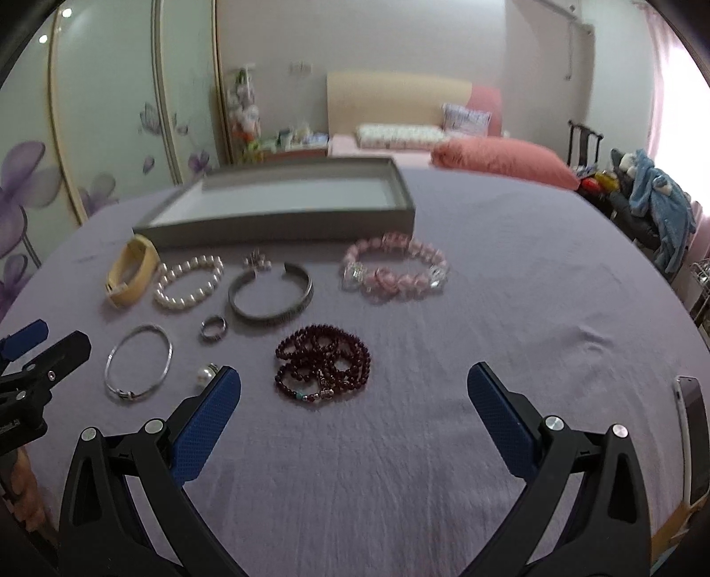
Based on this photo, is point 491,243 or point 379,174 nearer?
point 491,243

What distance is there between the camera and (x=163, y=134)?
1100 millimetres

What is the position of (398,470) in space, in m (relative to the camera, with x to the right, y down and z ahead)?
(0.022, 0.089, 0.112)

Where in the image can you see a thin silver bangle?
[139, 362]

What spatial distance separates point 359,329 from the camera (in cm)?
18.1

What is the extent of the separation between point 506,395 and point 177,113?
1.90m

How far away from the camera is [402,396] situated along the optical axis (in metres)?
0.14

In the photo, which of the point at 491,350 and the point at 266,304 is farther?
the point at 266,304

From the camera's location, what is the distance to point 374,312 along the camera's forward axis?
192 millimetres

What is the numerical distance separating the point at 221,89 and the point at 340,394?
7.973 feet

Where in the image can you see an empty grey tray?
[275, 225]

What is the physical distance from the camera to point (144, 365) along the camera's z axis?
0.15 m

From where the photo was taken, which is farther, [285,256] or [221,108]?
[221,108]

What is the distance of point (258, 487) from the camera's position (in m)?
0.10

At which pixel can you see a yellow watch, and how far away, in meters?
(131, 271), 0.236 meters

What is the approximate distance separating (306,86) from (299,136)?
0.45 m

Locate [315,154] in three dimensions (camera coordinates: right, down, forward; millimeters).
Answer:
(-274, -956, 1778)

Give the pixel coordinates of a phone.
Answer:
(695,437)

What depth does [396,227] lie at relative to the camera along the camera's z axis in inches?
9.77

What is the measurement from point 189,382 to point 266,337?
0.06 metres

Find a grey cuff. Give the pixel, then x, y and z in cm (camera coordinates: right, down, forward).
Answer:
[271, 295], at (-6.4, 0.6, 20.6)

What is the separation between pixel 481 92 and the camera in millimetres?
1674

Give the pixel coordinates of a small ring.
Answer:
[214,329]
